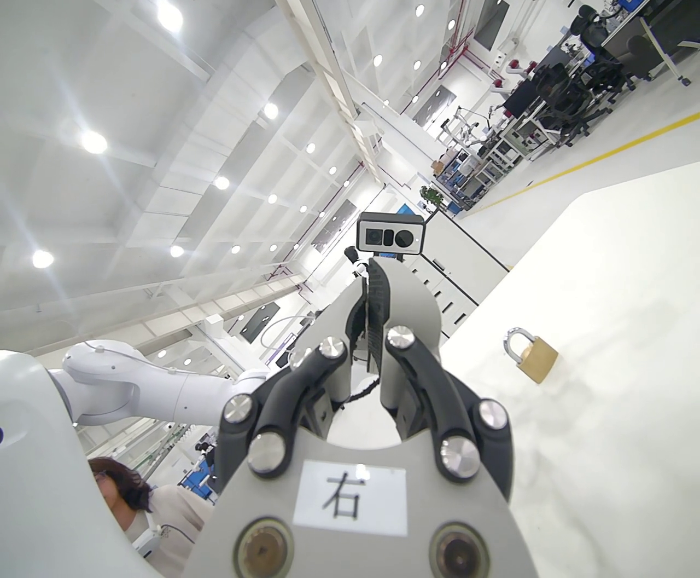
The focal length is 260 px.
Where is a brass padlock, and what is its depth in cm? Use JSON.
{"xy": [538, 358], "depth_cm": 29.5}
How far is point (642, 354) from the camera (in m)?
0.21
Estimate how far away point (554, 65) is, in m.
3.21
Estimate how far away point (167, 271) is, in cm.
397.6
